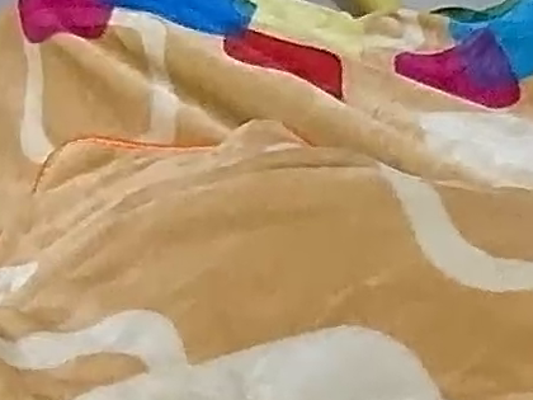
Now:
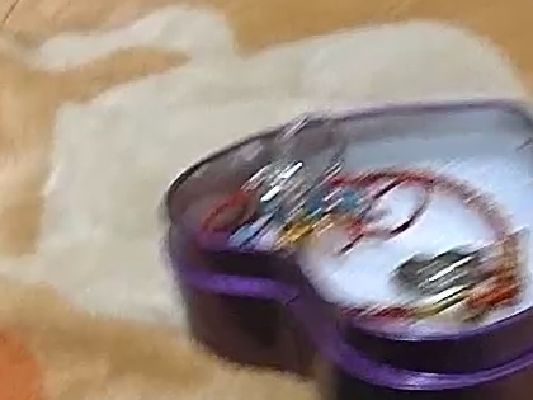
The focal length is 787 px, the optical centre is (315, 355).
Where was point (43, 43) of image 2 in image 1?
[19, 340]
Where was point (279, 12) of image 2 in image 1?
[221, 317]
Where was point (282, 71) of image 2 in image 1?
[226, 382]
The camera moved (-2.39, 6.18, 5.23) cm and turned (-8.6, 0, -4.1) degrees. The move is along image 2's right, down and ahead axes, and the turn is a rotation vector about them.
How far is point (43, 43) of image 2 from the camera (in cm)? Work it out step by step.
In image 1: (19, 340)
Lens distortion: too large to triangulate
Estimated depth ≈ 30.6 cm
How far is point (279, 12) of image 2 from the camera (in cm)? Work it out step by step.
In image 1: (221, 317)
Lens distortion: too large to triangulate
Estimated depth ≈ 28.1 cm
